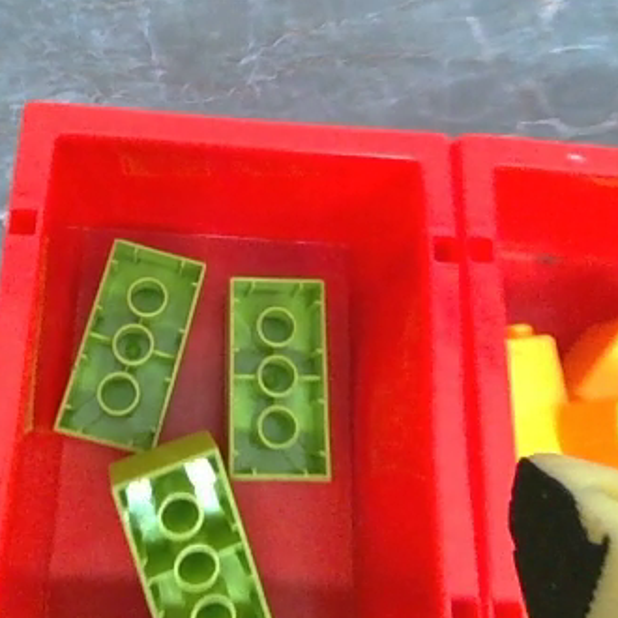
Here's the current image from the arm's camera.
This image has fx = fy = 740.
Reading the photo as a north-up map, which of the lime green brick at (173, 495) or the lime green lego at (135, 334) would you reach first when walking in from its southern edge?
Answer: The lime green brick
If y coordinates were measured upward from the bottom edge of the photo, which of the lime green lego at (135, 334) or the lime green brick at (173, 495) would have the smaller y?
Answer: The lime green brick
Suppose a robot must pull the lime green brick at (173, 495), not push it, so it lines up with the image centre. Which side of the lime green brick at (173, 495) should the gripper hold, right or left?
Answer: Right
